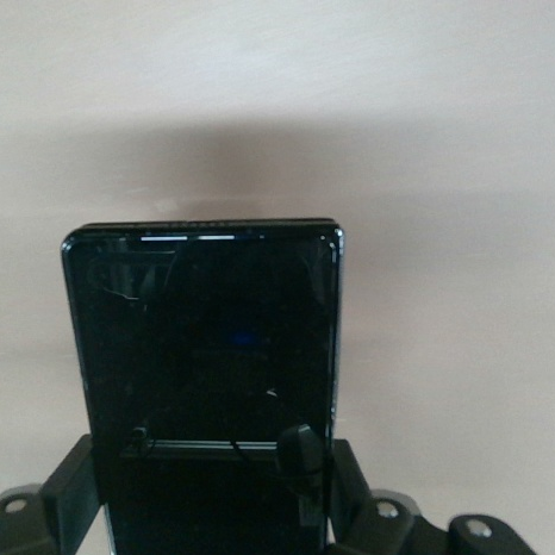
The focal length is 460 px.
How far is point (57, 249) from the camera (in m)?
0.204
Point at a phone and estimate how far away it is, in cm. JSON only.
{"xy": [205, 322], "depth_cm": 12.1}
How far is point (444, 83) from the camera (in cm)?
17.4
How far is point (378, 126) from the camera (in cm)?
18.0
